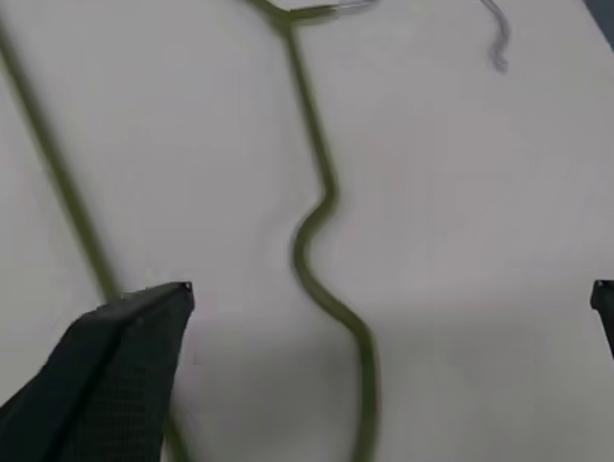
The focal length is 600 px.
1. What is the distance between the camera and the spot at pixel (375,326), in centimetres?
about 13.8 cm
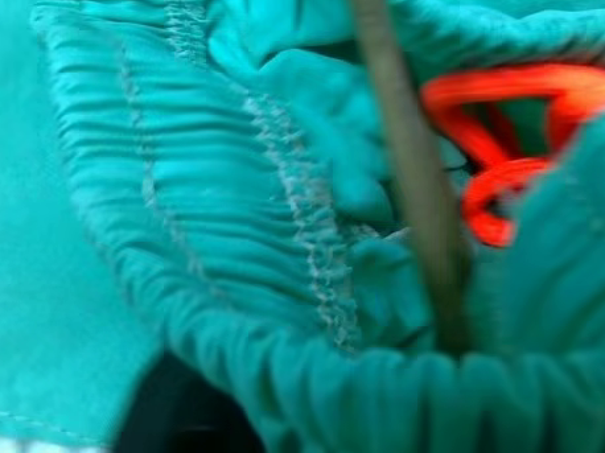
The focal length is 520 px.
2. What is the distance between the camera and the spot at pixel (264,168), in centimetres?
about 8.5 cm
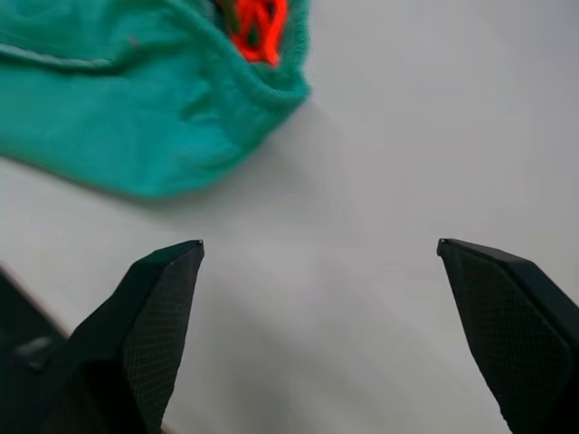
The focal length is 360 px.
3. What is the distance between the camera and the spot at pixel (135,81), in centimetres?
about 15.7 cm
